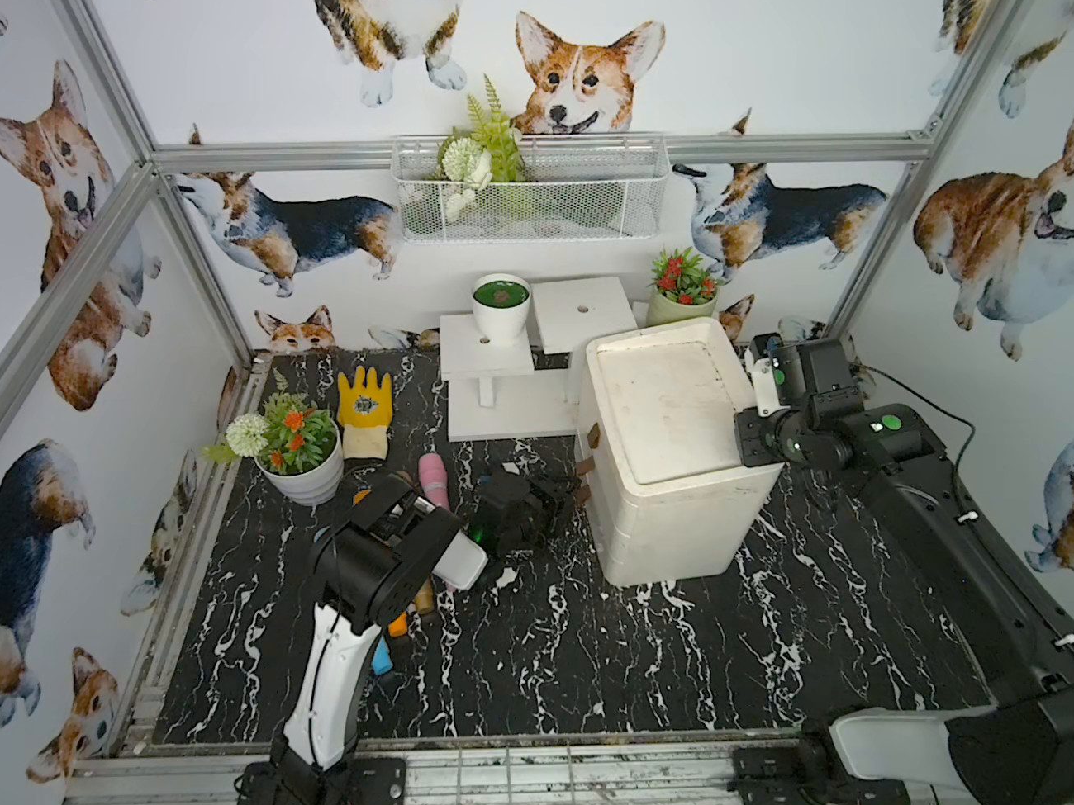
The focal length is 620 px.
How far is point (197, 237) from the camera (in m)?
1.045
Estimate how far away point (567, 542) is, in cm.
97.4
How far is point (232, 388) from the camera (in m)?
1.247
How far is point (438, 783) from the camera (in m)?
0.764
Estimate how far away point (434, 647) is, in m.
0.872
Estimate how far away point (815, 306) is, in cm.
121.7
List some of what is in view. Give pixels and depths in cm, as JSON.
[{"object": "white cup green top", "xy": [501, 301], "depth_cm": 98.2}, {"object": "green fern white flowers", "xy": [480, 168], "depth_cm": 82.1}, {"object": "red flower pot plant", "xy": [685, 288], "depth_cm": 94.7}, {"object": "orange flower white pot", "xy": [294, 447], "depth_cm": 91.7}]
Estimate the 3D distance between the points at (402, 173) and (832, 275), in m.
0.799
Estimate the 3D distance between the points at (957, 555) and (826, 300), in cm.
84.4
